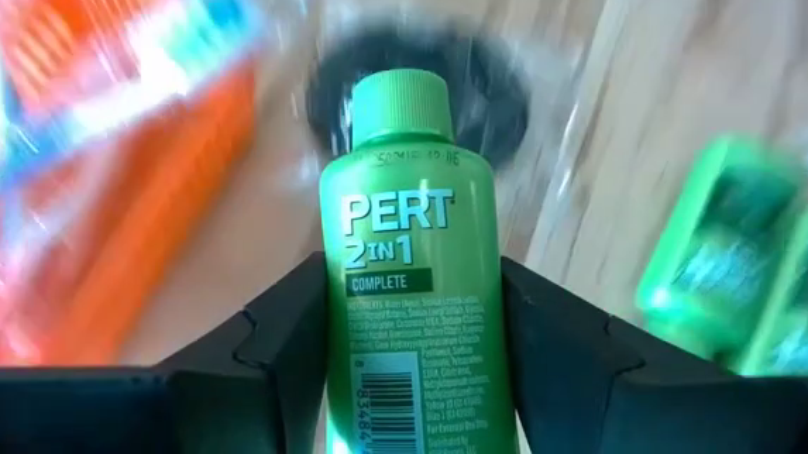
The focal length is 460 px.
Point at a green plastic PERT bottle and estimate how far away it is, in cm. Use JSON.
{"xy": [418, 356], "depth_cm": 8.2}
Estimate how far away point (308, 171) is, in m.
0.197
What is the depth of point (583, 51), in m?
0.217
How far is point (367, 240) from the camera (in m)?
0.089
